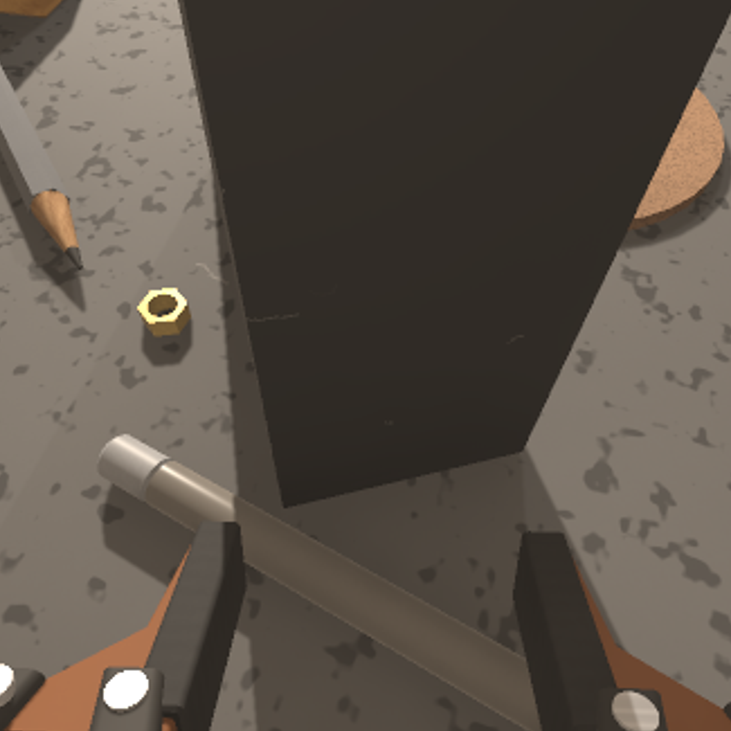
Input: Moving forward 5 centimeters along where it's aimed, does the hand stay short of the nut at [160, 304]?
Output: Yes
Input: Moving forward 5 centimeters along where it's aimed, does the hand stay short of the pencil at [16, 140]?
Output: Yes
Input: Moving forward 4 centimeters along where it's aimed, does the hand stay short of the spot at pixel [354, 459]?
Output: No
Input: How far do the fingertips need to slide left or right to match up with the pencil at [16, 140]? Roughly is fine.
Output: 10 centimeters to the left
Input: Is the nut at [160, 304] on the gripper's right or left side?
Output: Left
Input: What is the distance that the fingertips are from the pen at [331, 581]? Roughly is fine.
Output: ~1 centimeter
